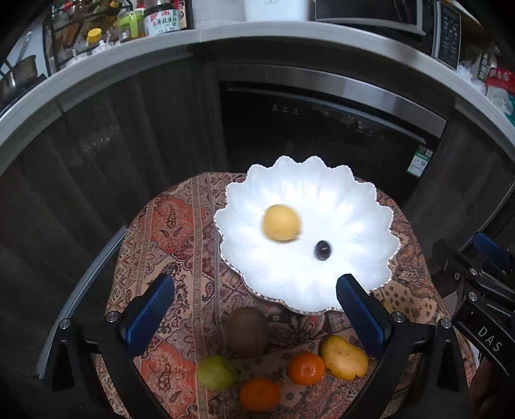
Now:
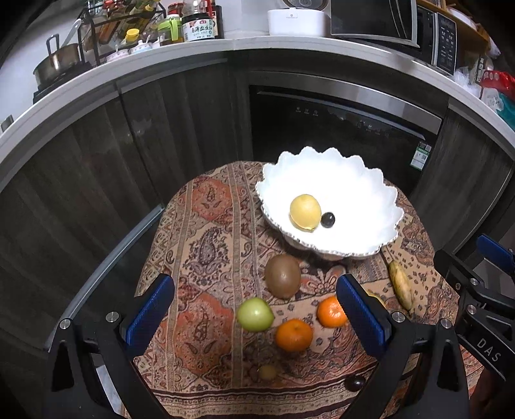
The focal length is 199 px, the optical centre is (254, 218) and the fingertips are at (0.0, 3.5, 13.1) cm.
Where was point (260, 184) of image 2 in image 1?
[221, 211]
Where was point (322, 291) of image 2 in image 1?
[295, 342]
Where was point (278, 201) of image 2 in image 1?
[246, 231]
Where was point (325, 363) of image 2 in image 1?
[296, 416]
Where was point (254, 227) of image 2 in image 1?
[218, 262]
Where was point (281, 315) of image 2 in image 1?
[247, 369]
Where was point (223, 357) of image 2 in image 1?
[189, 407]
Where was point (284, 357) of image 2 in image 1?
[251, 412]
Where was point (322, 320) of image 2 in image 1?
[293, 377]
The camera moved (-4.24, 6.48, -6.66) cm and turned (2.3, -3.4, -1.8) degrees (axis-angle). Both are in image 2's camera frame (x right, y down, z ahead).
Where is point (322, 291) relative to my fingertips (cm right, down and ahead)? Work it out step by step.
Match in image 1: (295, 342)
Lens distortion: too large to triangulate
Depth by eye ≈ 28.4 cm
Right of the camera ≈ 10.6 cm
Down from the camera ≈ 11.4 cm
Offset = (right, down, depth) - fingertips = (10.6, 11.4, 28.4) - (0.0, 3.5, 13.1) = (10.6, 7.9, 15.3) cm
Between the fingers? no
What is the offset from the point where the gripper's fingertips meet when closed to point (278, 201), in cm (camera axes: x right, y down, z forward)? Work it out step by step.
Match in image 1: (246, 231)
Lens distortion: small
Without the rotation = (246, 231) rotated by (-2.3, 3.4, 1.8) degrees = (257, 239)
Disparity in y = 239 - 201 = 38 px
Pixels from centre = 239 - 218 = 21 px
Depth = (focal length × move down - pixels from centre × move ahead) / disparity = (199 × 6.48 - 21 × (-6.66)) / 38 = (1289.52 - (-139.86)) / 38 = 1429.38 / 38 = 37.6 cm
Right of the camera = (x - centre x) × depth / focal length = (278 - 254) × 37.6 / 199 = 4.5 cm
Down from the camera = (y - centre y) × depth / focal length = (201 - 218) × 37.6 / 199 = -3.2 cm
Offset = (right, down, depth) - fingertips = (4.5, -3.2, 37.6) - (0.0, 3.5, 13.1) = (4.5, -6.7, 24.5) cm
Between the fingers? no
